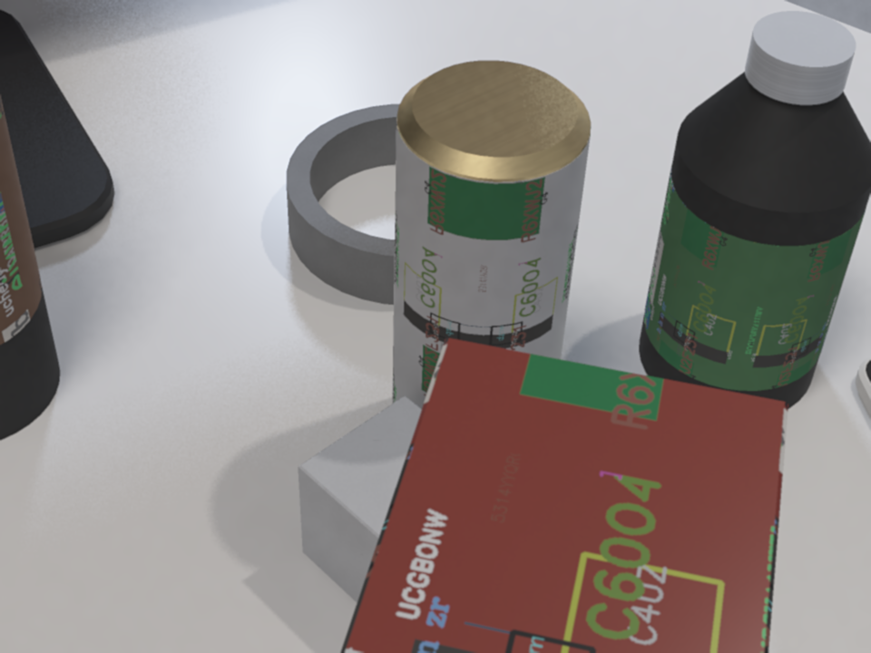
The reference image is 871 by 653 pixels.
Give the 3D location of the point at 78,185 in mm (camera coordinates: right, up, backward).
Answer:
(-139, 55, -549)

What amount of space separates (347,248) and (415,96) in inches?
5.15

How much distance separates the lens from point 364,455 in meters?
0.41

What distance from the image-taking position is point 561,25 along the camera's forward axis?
66.1 cm

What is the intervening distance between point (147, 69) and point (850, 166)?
1.077 ft

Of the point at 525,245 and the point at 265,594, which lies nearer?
the point at 525,245

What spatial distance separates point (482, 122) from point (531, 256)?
0.04 metres

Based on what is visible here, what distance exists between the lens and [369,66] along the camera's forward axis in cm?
63.2

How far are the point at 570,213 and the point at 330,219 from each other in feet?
0.49

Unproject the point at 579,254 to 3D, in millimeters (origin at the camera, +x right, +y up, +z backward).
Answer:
(55, 28, -545)

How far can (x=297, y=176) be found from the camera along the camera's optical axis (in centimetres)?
53.5

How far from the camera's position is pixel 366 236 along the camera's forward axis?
1.678 feet

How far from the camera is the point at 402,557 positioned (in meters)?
0.22

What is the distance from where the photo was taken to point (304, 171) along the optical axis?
53.7 cm

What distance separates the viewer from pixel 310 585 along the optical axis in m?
0.43

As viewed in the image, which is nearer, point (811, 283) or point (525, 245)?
point (525, 245)

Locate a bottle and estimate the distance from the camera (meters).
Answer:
[760,218], 0.424 meters

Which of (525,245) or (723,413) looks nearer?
(723,413)
